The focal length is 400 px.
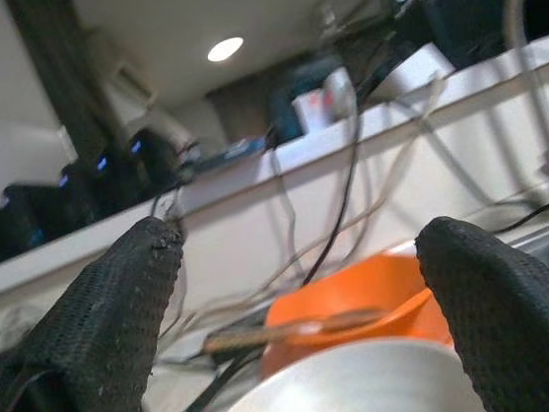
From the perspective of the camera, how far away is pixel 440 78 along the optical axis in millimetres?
528

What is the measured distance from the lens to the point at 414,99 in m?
0.545

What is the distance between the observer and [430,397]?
0.731 ft

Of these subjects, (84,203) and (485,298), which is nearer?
(485,298)

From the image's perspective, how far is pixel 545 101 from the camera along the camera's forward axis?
0.588 m

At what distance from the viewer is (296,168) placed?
22.13 inches

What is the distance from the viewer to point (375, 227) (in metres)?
0.593

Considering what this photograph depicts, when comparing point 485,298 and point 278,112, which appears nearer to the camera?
point 485,298

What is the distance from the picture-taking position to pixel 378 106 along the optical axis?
0.555 m

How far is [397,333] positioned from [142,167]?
44.4cm

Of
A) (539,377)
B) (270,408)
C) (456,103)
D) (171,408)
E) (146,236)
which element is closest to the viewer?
(539,377)

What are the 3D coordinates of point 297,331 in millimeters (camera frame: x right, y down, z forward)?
(20, 115, 360)

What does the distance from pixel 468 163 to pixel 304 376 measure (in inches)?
17.68

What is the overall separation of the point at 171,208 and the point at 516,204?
1.615 feet

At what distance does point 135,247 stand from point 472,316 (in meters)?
0.070

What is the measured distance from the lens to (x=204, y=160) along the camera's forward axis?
20.32 inches

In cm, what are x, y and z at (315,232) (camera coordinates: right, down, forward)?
(5.9, 3.9, 58.1)

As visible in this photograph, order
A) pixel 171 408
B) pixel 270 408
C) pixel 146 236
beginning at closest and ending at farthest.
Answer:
pixel 146 236 → pixel 270 408 → pixel 171 408

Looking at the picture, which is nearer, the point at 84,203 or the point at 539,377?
the point at 539,377

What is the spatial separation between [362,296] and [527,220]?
287 millimetres

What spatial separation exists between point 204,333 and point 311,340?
0.287m

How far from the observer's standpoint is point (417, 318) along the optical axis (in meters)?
0.352

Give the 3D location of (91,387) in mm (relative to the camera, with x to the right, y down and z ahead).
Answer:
(-28, 28, 59)
